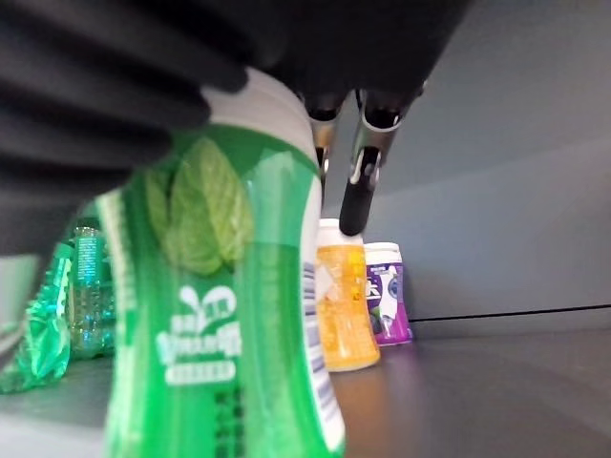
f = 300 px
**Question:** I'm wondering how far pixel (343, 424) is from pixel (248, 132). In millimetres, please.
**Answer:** 94 millimeters

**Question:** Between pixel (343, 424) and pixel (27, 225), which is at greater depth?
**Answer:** pixel (343, 424)

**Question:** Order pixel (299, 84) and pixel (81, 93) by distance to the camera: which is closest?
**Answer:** pixel (81, 93)

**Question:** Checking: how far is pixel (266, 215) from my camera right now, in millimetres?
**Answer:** 61 millimeters

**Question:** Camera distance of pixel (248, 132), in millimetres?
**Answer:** 61 millimeters

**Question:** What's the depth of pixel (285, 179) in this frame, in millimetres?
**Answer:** 64 millimeters

